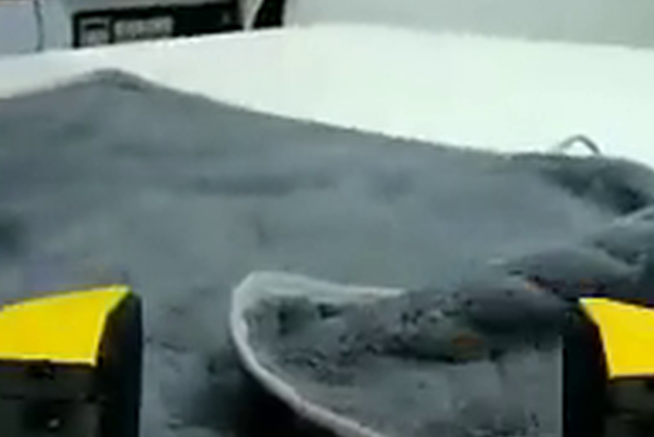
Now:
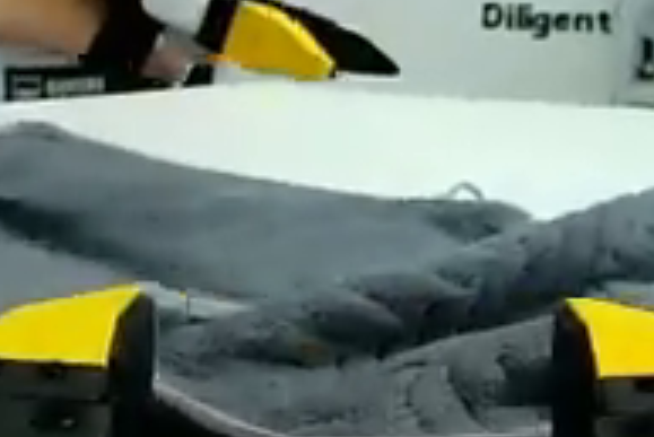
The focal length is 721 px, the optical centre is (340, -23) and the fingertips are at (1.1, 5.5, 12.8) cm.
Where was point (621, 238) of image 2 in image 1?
out of view
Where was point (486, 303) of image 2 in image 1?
[649, 281]
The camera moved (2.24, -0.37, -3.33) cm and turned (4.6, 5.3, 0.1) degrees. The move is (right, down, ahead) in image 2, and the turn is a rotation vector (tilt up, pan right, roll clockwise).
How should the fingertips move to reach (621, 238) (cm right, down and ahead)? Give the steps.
Same point in image 1: out of view, so can't triangulate
Depth by eye ≈ 25.1 cm
Right of the camera ≈ 10.9 cm
Down from the camera ≈ 10.1 cm
From the fingertips = (right, down, depth) - fingertips = (10.9, 10.1, 25.1) - (1.1, 5.5, 12.8) = (9.8, 4.6, 12.3) cm
Between the fingers? no
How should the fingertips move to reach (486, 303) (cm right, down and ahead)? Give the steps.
Same point in image 1: (649, 281)
Lens distortion: too large to triangulate
Depth by eye ≈ 22.5 cm
Right of the camera ≈ 5.0 cm
Down from the camera ≈ 11.1 cm
From the fingertips = (right, down, depth) - fingertips = (5.0, 11.1, 22.5) - (1.1, 5.5, 12.8) = (3.9, 5.6, 9.7) cm
Between the fingers? no
